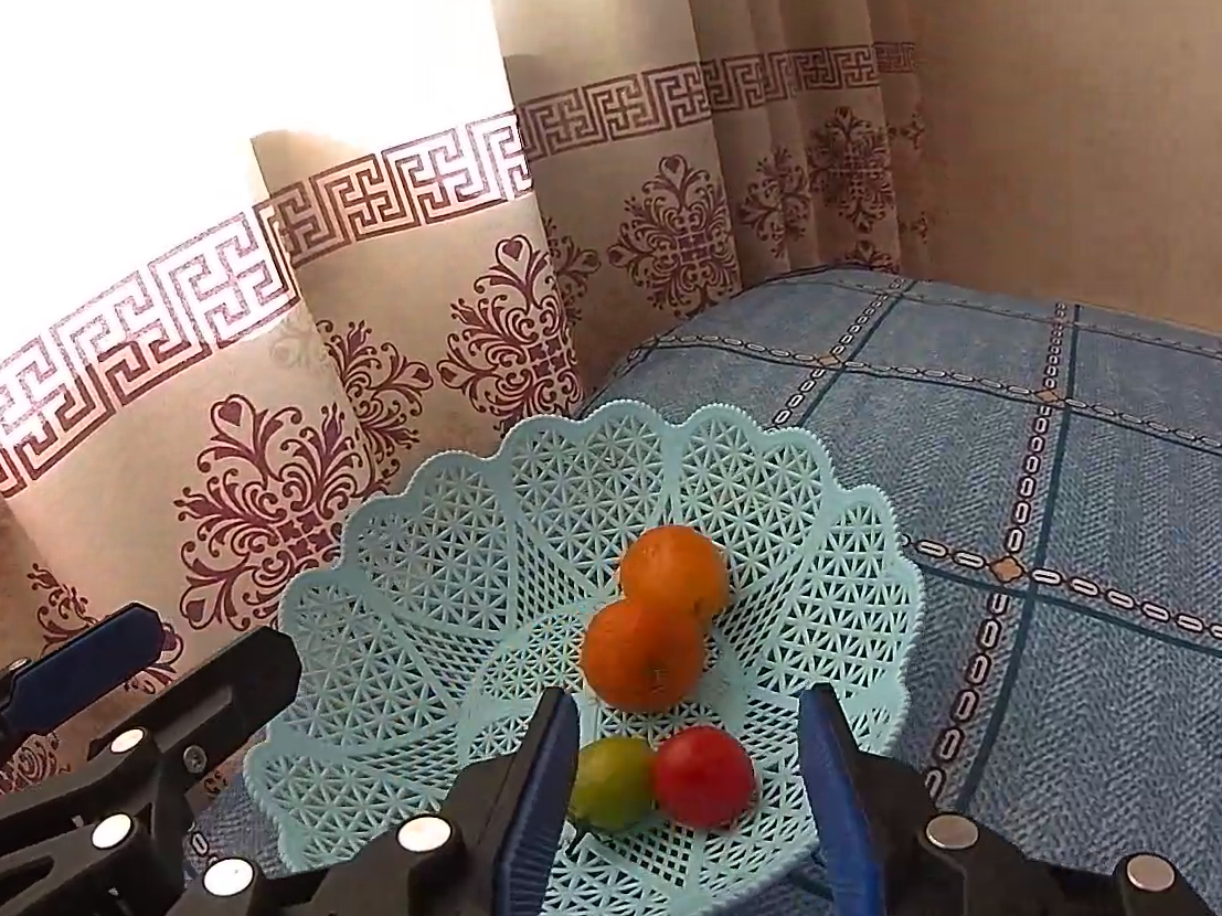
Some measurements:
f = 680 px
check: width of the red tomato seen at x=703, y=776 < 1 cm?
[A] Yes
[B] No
B
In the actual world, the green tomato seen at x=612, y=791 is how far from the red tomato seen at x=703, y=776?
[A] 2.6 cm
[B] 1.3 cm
A
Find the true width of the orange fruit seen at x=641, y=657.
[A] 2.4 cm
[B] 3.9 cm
B
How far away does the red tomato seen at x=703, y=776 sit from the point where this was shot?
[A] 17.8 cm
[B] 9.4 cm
A
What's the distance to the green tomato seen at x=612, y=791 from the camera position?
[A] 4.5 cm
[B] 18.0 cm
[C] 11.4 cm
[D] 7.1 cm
B
